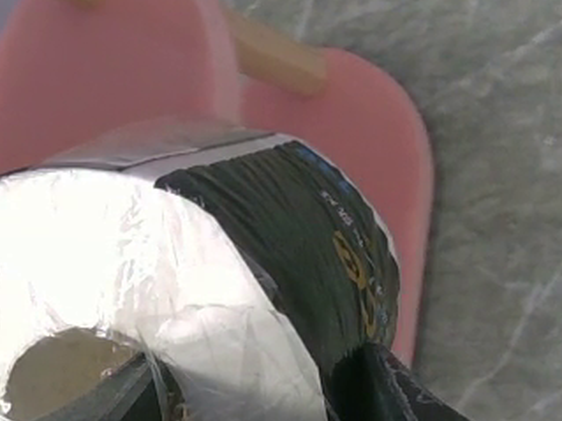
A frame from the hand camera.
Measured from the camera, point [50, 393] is 13 cm away.
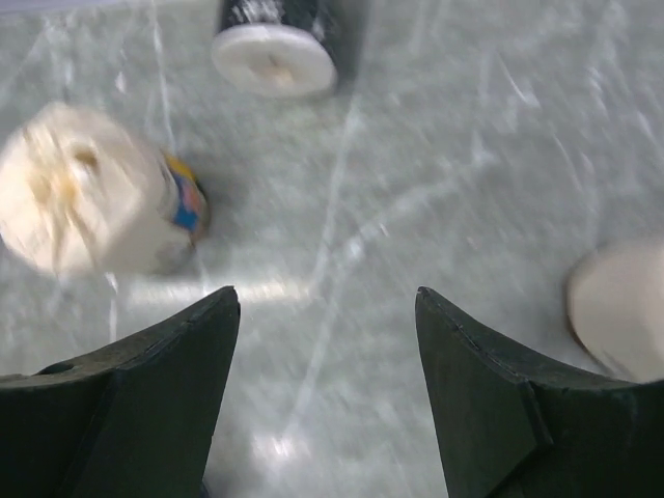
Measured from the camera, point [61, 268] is 28 cm away.
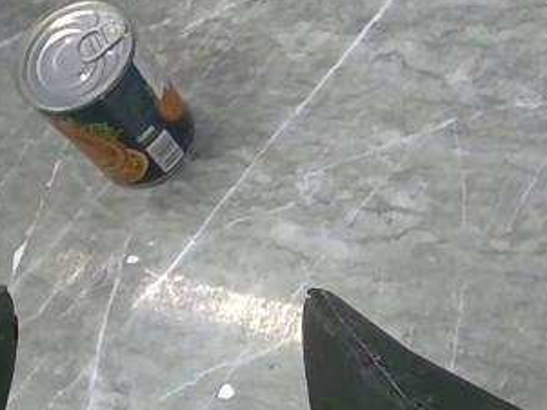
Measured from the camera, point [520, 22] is 45 cm away.
